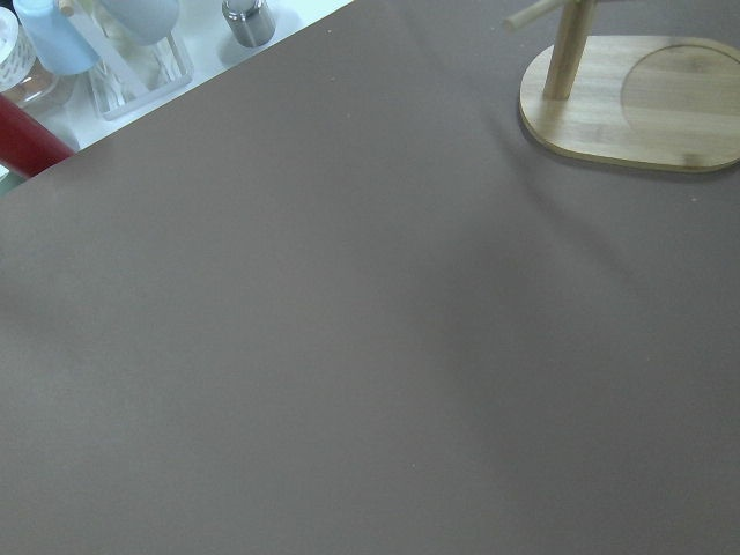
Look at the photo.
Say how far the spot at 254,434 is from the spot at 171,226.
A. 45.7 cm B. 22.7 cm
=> B
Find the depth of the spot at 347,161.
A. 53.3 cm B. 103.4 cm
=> A
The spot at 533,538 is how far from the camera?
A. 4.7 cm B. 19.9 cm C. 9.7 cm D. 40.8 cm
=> D
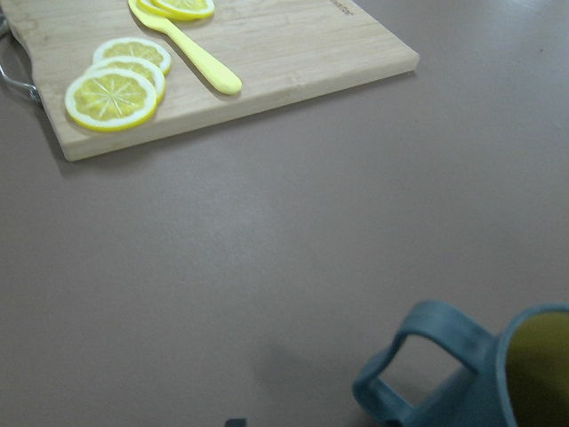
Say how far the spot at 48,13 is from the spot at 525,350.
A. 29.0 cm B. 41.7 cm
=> B
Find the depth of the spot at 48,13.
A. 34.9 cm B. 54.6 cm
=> A
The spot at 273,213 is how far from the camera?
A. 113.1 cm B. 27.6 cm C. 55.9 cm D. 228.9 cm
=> B
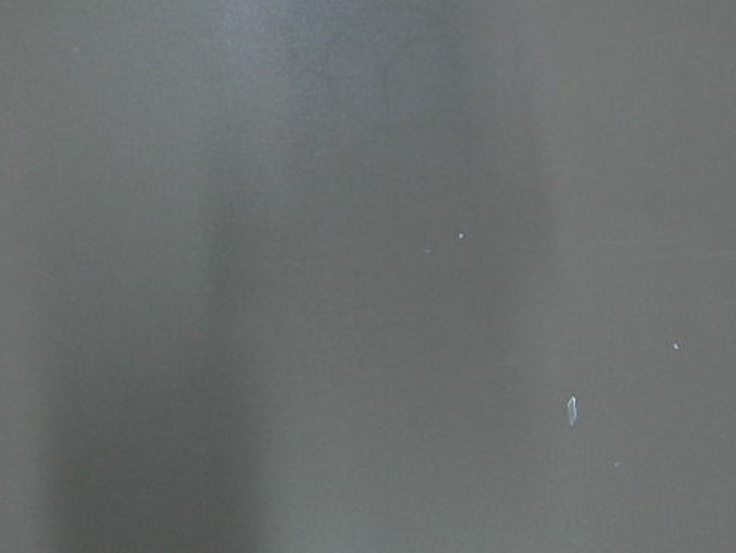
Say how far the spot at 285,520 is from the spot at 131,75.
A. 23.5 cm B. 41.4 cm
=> A
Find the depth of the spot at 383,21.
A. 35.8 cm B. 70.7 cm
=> A
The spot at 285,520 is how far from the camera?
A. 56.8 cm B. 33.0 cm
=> B
